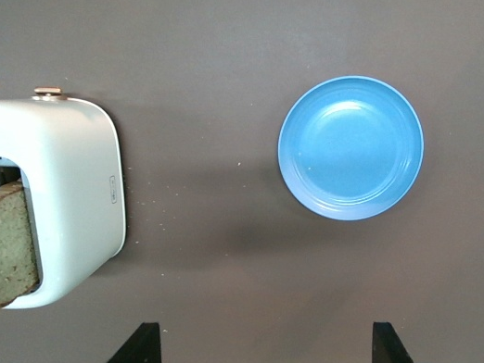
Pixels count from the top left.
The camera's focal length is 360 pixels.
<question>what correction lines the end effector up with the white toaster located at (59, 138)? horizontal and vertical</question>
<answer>In its own frame, the gripper should go toward the white toaster by 23.0 cm to the left and 10.0 cm up.</answer>
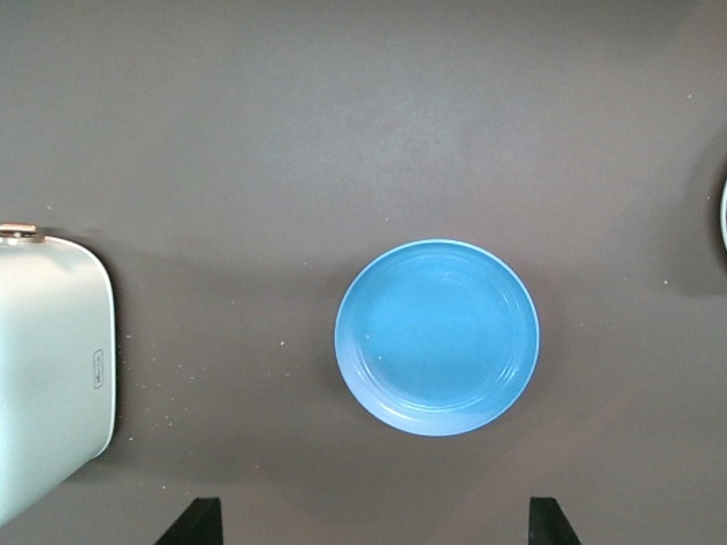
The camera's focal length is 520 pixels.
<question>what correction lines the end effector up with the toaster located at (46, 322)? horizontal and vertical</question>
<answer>In its own frame, the gripper should go toward the toaster by 28.2 cm to the left and 3.1 cm up.</answer>
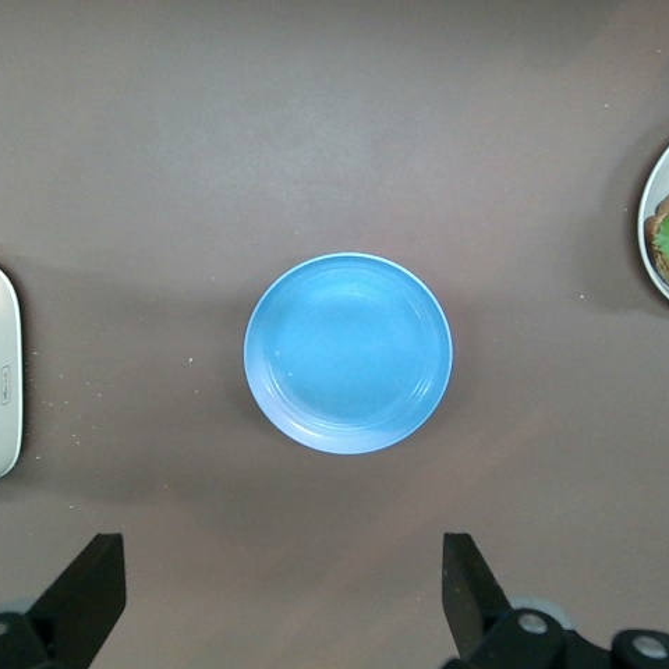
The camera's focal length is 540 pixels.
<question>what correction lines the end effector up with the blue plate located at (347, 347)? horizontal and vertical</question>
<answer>In its own frame, the gripper should go toward the blue plate by 3.7 cm to the right and 2.3 cm up.</answer>
